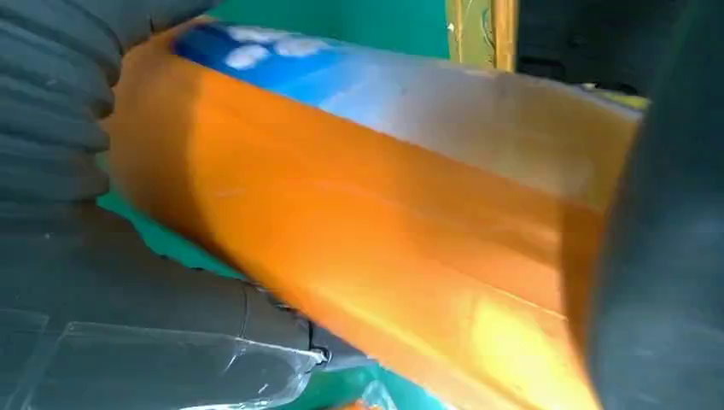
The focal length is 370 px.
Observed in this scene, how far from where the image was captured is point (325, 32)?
21.1 cm

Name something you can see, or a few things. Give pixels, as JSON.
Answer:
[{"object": "bottle", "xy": [359, 214]}]

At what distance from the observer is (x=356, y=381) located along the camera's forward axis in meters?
0.415

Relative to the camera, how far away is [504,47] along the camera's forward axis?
0.266 m
